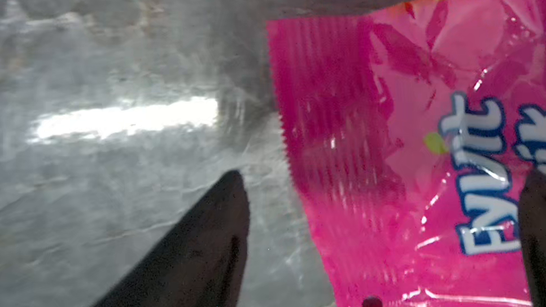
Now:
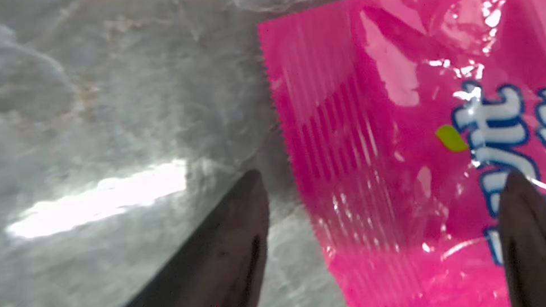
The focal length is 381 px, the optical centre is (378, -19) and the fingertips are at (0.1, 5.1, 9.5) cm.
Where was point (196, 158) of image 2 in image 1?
[233, 87]
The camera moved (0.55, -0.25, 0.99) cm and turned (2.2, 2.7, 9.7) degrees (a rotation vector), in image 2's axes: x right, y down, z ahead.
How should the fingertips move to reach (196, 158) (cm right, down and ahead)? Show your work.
Match in image 1: (233, 87)
Lens distortion: small
With the camera's turn undone = (233, 87) rotated by (-2.2, -2.7, -9.7) degrees = (232, 130)
Shift in x = 232 - 196 = 36 px
Pixels from centre = 232 - 378 = -146 px
Depth = (focal length * move right - pixels from centre * move ahead) / shift = (381 * 0.55 - (-146) * 0.99) / 36 = (209.55 - (-144.54)) / 36 = 354.09 / 36 = 9.8 cm
Right of the camera ~ -4.7 cm
Down from the camera ~ 4.3 cm
From the fingertips = (right, down, depth) - fingertips = (-4.7, 4.3, 9.8) - (0.1, 5.1, 9.5) = (-4.8, -0.8, 0.3) cm
Is that point where the fingertips would close? maybe
